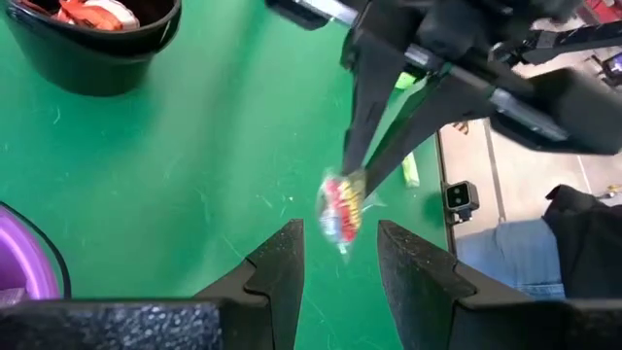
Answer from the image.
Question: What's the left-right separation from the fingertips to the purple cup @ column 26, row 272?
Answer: 151 millimetres left

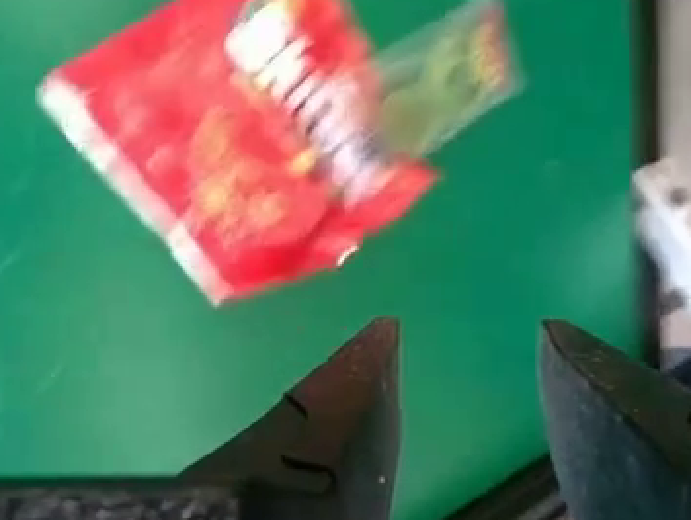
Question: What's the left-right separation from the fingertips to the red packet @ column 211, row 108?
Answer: 60 millimetres left

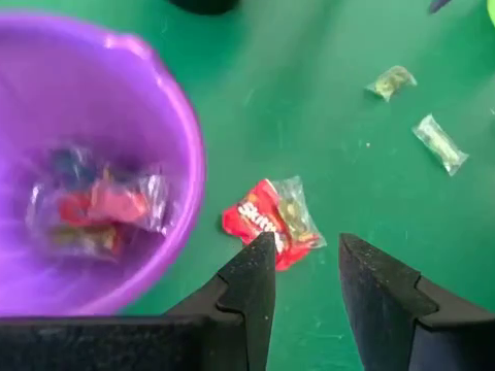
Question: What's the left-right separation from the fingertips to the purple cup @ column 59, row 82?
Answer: 151 millimetres left

